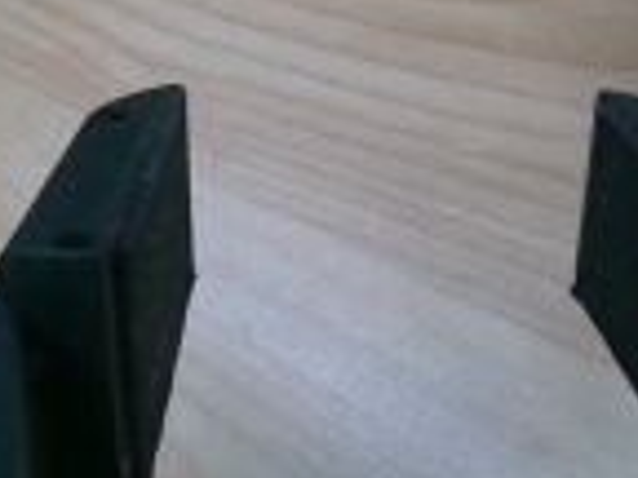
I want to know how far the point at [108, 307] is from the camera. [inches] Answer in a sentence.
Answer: Along the camera's viewing axis, the point at [108, 307] is 2.8 in out.
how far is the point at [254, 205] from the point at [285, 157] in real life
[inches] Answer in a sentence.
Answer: Going straight from the point at [285, 157] to the point at [254, 205] covers 0.5 in.
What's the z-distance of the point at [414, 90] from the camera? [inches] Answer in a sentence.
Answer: The z-distance from the camera to the point at [414, 90] is 7.4 in.
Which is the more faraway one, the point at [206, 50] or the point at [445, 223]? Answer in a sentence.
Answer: As for the point at [206, 50] and the point at [445, 223], the farther away is the point at [206, 50].
